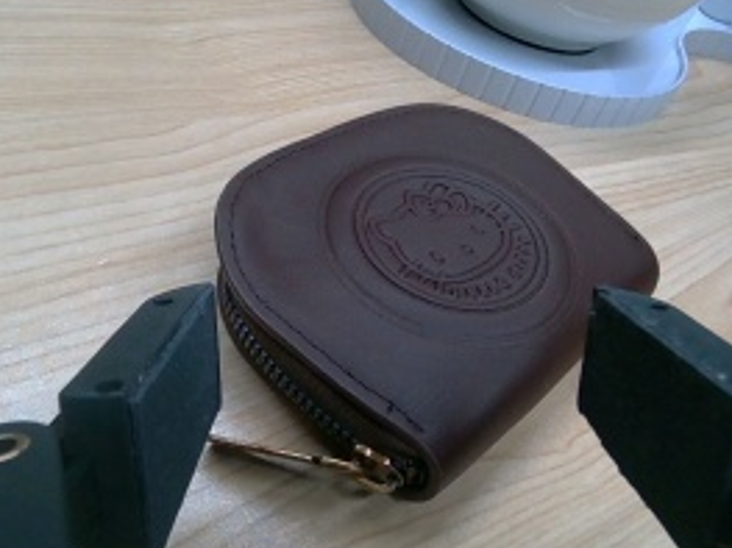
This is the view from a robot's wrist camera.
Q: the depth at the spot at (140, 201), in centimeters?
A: Approx. 16.8cm
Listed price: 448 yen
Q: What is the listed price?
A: The listed price is 448 yen.
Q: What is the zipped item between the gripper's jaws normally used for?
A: It is normally used for carrying money, such as coins, and cards.
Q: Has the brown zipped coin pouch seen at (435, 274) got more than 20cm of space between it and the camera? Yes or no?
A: No
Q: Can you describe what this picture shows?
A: A dark brown zipped pouch with an embossed cartoon cat face lies between two black gripper jaws, with part of a pale round object behind it.
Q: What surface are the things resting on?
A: A light wood-grain surface
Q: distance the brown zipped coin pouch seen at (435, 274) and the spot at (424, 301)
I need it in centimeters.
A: Approx. 0.9cm
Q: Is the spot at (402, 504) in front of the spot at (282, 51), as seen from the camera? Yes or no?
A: Yes
